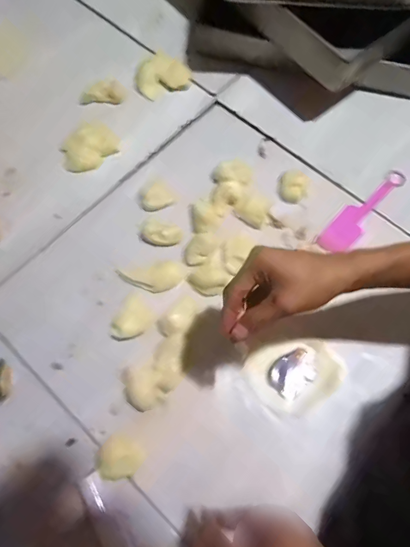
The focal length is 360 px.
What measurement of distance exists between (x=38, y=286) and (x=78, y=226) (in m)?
0.105

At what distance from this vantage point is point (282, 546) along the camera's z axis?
0.363 meters

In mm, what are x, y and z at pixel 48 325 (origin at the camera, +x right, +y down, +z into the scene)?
(-207, 68, 480)

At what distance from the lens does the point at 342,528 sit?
365 millimetres

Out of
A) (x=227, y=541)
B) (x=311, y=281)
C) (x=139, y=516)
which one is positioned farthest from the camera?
(x=139, y=516)

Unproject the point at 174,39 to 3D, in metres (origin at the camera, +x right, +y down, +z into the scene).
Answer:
(-0.063, -0.475, 0.742)

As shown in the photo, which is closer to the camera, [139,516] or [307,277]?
[307,277]

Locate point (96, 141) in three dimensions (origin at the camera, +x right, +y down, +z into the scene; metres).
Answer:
(-0.174, -0.212, 0.583)

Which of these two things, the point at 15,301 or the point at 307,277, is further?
the point at 15,301

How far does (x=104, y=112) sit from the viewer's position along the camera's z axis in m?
0.602

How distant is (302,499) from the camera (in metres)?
0.410

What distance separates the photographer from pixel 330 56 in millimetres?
540

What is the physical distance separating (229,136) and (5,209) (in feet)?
1.192

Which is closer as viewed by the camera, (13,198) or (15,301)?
(15,301)

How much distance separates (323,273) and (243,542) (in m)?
0.281

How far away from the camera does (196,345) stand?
1.524 feet

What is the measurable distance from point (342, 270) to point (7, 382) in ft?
1.351

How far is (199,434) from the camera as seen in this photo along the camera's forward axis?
443mm

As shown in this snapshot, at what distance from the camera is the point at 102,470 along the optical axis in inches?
16.39

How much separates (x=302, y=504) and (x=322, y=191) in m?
0.419

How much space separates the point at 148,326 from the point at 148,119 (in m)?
0.349

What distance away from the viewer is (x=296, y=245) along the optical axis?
1.732ft

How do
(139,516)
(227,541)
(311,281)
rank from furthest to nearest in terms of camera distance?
(139,516) → (227,541) → (311,281)
